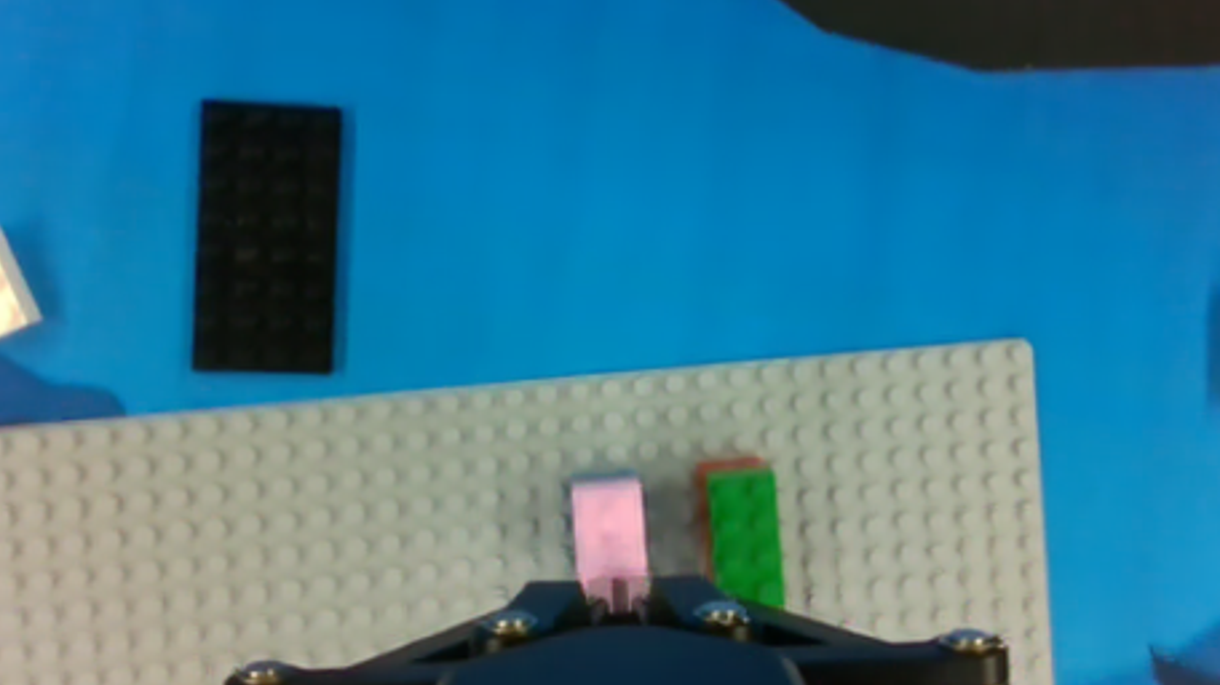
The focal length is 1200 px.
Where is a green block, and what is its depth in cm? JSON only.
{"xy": [745, 544], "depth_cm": 29.4}
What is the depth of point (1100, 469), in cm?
31.5
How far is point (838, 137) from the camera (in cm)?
30.6
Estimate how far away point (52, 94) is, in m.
0.290
